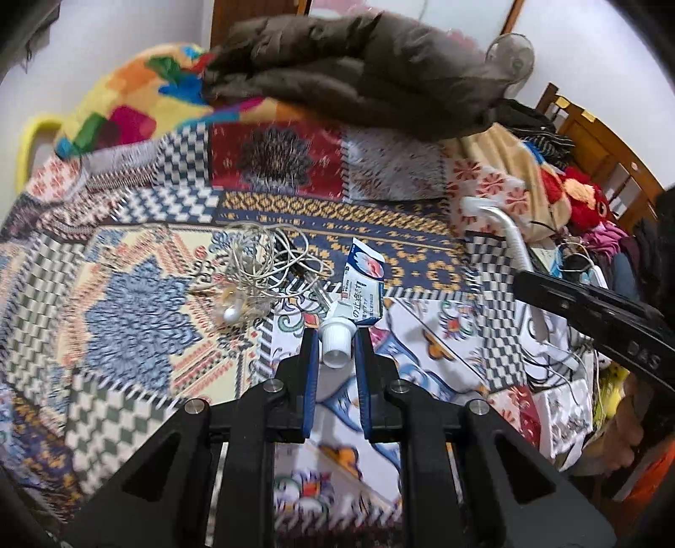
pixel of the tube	x=362, y=291
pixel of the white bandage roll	white bandage roll not found
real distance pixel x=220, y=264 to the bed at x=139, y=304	0.089 m
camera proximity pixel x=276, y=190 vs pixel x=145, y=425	pixel x=145, y=425
